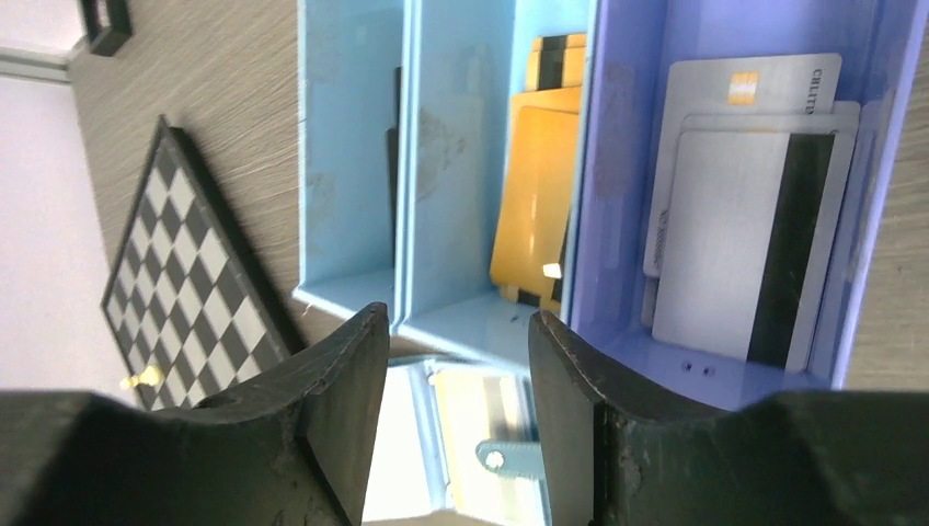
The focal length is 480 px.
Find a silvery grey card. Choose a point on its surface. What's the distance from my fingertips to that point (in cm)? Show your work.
Where the fingertips would meet: at (457, 318), depth ≈ 14.9 cm
Silvery grey card: at (759, 181), depth ≈ 17.1 cm
Forward = object depth - fingertip depth = 17.1 - 14.9 = 2.2 cm
Right of the fingertips ≈ 11.0 cm
Down from the fingertips ≈ -4.7 cm
Straight-line distance = sqrt(forward^2 + right^2 + down^2) = sqrt(2.2^2 + 11.0^2 + (-4.7)^2) = 12.2 cm
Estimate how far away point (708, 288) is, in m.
0.186
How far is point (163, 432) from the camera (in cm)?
4.3
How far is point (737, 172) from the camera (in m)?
0.175
